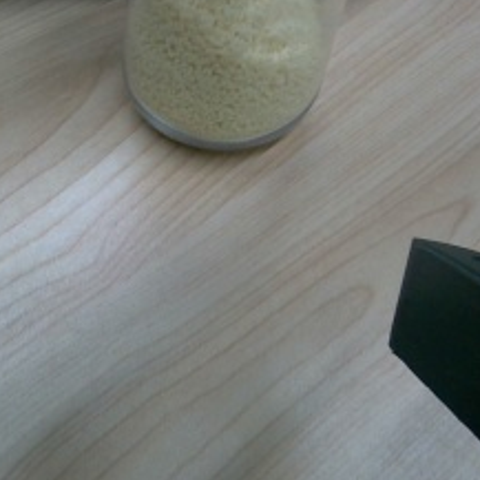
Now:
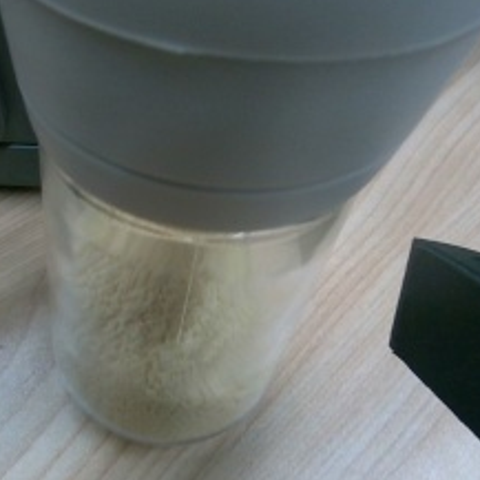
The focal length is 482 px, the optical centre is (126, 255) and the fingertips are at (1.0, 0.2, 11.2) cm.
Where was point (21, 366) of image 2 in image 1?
[91, 108]
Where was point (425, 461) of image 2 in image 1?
[450, 181]
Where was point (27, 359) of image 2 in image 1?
[97, 104]
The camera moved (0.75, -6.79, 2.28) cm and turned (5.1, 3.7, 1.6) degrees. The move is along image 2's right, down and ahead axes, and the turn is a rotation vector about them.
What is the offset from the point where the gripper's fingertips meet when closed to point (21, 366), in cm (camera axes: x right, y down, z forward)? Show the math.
Same point in image 1: (91, 108)
Lens distortion: small
With the camera's turn undone = (91, 108) rotated by (-5.1, -3.7, -1.6) degrees = (57, 154)
Shift in y = 154 - 366 = -212 px
Pixels from centre = 154 - 255 = -101 px
Depth = (focal length · move down - pixels from centre · move ahead) / shift = (482 · (-6.79) - (-101) · 2.28) / (-212) = (-3272.78 - (-230.28)) / (-212) = -3042.5 / (-212) = 14.4 cm
Right of the camera = (x - centre x) · depth / focal length = (21 - 126) · 14.4 / 482 = -3.1 cm
Down from the camera = (y - centre y) · depth / focal length = (366 - 255) · 14.4 / 482 = 3.3 cm
Offset = (right, down, depth) - fingertips = (-3.1, 3.3, 14.4) - (1.0, 0.2, 11.2) = (-4.1, 3.1, 3.2) cm
Between the fingers? no
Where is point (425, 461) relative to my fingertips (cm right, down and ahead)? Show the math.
Same point in image 1: (450, 181)
Lens distortion: small
With the camera's turn undone = (450, 181) rotated by (-5.1, -3.7, -1.6) degrees = (402, 218)
Shift in y = 218 - 461 = -243 px
Pixels from centre = 218 - 255 = -37 px
Depth = (focal length · move down - pixels from centre · move ahead) / shift = (482 · (-6.79) - (-37) · 2.28) / (-243) = (-3272.78 - (-84.36)) / (-243) = -3188.42 / (-243) = 13.1 cm
Right of the camera = (x - centre x) · depth / focal length = (425 - 126) · 13.1 / 482 = 8.1 cm
Down from the camera = (y - centre y) · depth / focal length = (461 - 255) · 13.1 / 482 = 5.6 cm
Offset = (right, down, depth) - fingertips = (8.1, 5.6, 13.1) - (1.0, 0.2, 11.2) = (7.1, 5.4, 1.9) cm
Between the fingers? no
